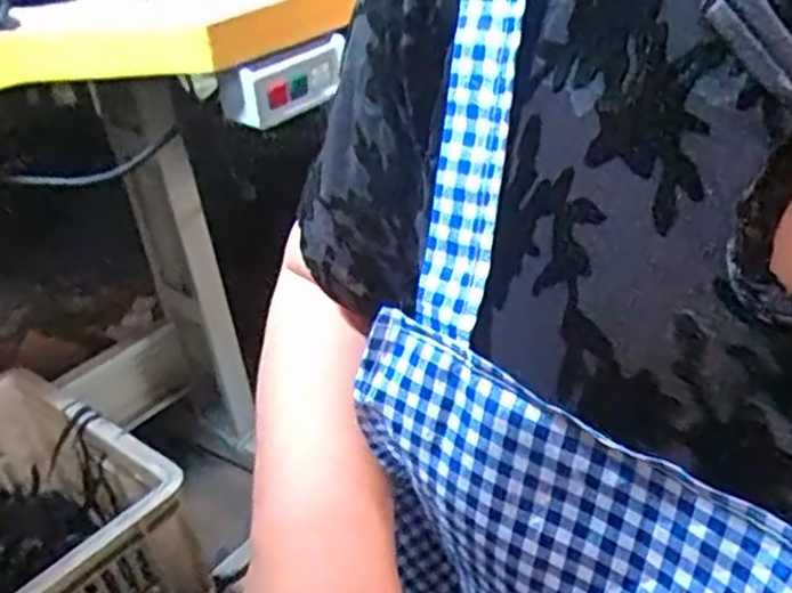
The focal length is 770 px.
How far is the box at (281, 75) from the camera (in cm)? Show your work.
Endpoints: (221, 107), (340, 64)
Physical size ≈ 10.5 cm
Size in the image = √((340 - 221)² + (107 - 64)²) = 127 px
Depth = focal length × physical size / size in the image = 770 × 10.5 / 127 = 63.7 cm
